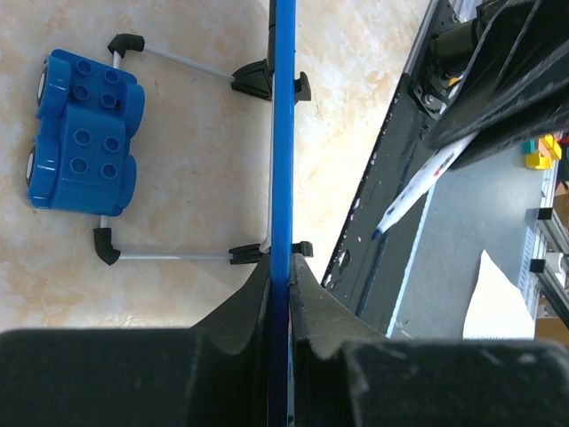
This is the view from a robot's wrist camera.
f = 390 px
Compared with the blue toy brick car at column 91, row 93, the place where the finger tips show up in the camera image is lower.
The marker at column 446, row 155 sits 4.2 inches from the gripper's fingertips.
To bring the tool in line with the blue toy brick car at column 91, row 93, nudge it left.
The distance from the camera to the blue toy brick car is 9.0 inches.
